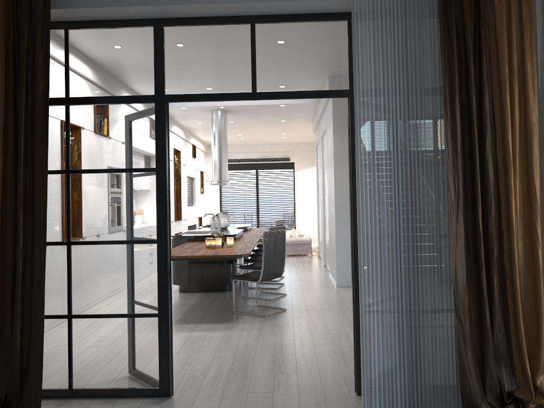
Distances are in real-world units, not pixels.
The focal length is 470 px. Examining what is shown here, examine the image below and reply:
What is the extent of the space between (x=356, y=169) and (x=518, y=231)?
1.09 meters

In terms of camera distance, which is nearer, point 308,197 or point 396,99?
point 396,99

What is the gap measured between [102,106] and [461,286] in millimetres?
2709

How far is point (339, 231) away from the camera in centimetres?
748

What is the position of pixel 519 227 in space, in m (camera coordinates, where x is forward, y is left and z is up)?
(2.98, -1.57, -0.23)

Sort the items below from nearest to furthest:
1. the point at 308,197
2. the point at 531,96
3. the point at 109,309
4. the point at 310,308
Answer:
the point at 531,96 → the point at 109,309 → the point at 310,308 → the point at 308,197

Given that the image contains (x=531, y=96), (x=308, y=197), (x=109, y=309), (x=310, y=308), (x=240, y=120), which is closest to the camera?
(x=531, y=96)

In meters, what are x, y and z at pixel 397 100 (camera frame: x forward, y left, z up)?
(3.07, -0.82, 0.59)

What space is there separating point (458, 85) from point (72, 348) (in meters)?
3.18

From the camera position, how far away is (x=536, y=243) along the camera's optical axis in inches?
115

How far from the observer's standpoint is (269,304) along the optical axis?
627cm

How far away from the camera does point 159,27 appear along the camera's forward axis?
3.38 m

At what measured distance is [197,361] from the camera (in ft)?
13.4

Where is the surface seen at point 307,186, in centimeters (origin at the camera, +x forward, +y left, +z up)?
(1587, -121, 18)

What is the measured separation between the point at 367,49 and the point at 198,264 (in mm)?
4832

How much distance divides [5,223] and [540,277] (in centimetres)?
341

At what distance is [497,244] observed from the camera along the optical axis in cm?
296

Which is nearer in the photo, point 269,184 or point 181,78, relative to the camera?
point 181,78

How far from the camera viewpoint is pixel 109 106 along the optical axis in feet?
11.1

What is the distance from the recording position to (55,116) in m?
3.40

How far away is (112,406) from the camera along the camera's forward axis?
3.19 metres

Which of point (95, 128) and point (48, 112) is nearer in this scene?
point (48, 112)

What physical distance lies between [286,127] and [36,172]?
990 cm
